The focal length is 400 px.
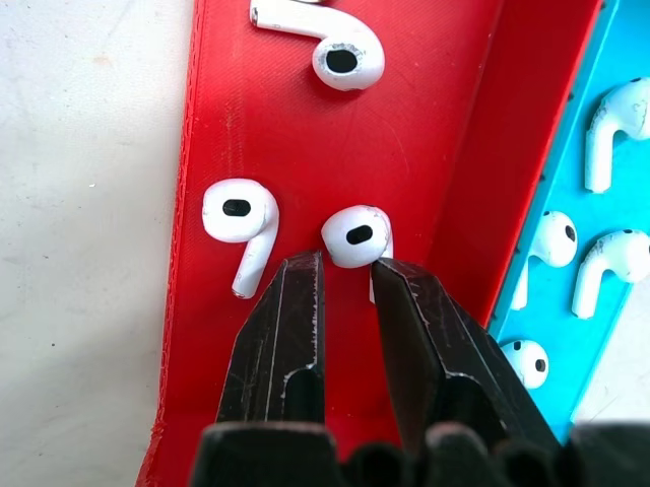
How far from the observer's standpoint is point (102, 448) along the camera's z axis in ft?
0.392

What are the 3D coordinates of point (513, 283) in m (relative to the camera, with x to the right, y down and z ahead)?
(0.041, 0.009, 0.085)

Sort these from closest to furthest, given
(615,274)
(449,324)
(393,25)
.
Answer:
(449,324)
(393,25)
(615,274)

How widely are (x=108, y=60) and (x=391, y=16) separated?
65 millimetres

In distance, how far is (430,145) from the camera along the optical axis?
0.103m

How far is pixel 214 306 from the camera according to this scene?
108 millimetres

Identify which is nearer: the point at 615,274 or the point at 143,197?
the point at 143,197

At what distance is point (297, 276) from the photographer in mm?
82

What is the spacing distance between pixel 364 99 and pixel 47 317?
0.327 ft

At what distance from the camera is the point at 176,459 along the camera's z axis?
101mm

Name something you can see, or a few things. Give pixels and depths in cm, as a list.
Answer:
- white earbud [358,237]: 9.8 cm
- red tray [294,132]: 9.7 cm

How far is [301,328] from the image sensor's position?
0.219 ft

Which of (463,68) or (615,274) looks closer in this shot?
(463,68)

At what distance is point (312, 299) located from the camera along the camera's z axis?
0.240 ft

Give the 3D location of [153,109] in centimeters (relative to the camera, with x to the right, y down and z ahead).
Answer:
(-3.9, -3.1, 9.4)

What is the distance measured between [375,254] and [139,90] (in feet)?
0.223

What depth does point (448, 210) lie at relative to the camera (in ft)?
0.348

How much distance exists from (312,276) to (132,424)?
0.081m
